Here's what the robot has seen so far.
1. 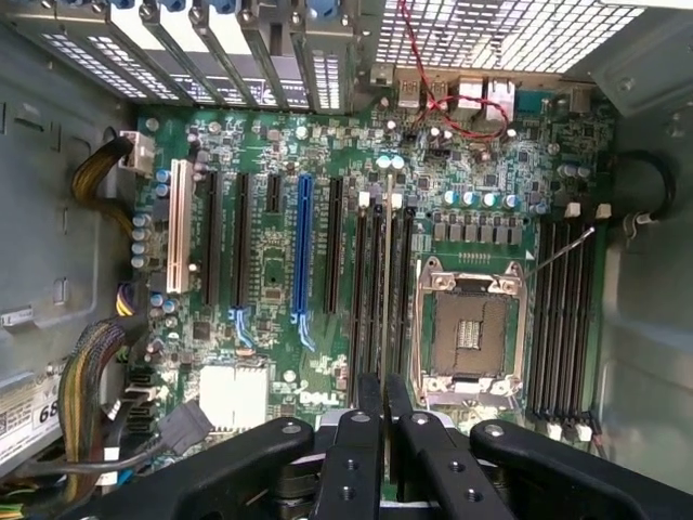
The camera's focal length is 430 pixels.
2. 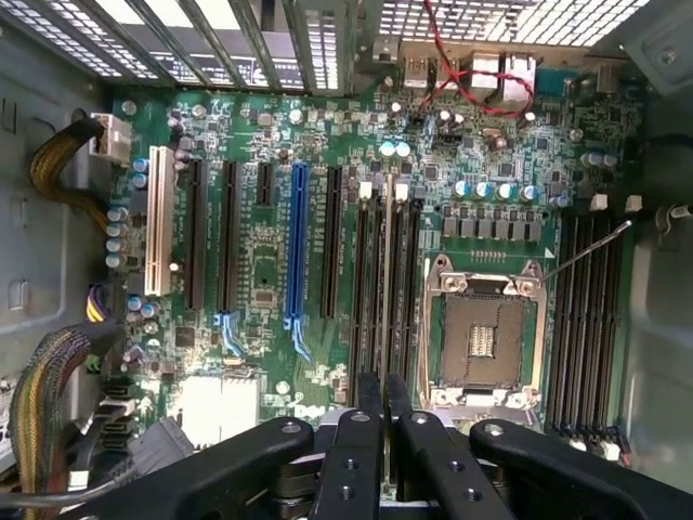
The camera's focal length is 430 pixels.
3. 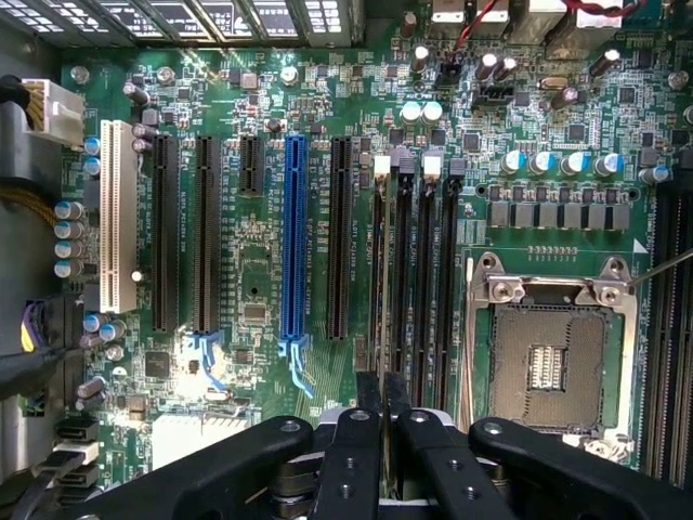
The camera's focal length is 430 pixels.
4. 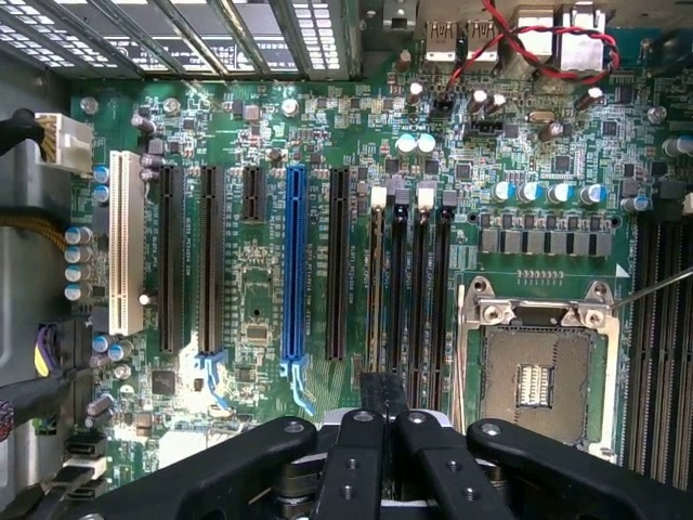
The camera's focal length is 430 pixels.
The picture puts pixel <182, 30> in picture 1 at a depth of 18.2cm.
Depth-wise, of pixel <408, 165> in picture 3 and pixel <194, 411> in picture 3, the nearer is pixel <408, 165> in picture 3.
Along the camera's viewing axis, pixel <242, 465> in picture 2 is 8.7cm out.
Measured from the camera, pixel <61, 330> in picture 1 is 22.8cm away.
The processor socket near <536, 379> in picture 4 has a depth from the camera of 20.1cm.
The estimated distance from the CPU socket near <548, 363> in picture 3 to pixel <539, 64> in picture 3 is 13.3cm.
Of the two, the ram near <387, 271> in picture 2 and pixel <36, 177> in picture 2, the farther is the ram near <387, 271> in picture 2.
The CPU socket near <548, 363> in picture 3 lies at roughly 19.1cm from the camera.
